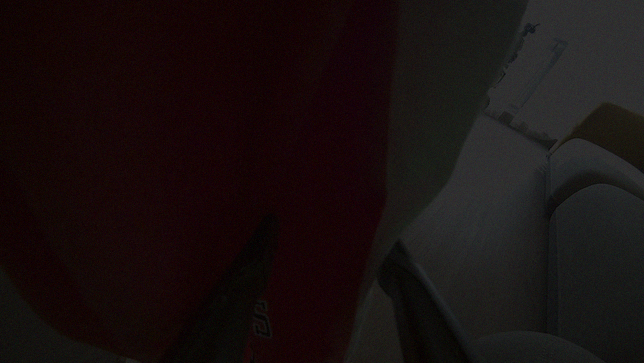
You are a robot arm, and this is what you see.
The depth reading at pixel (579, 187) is 1.3 m.
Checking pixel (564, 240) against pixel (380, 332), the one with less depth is pixel (380, 332).
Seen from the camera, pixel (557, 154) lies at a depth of 2.0 m.
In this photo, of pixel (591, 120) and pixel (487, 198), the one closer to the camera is pixel (487, 198).
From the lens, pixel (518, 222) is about 1.3 m away.
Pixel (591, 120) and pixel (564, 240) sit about 1.7 m from each other.
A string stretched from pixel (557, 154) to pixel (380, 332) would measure 2.3 m.
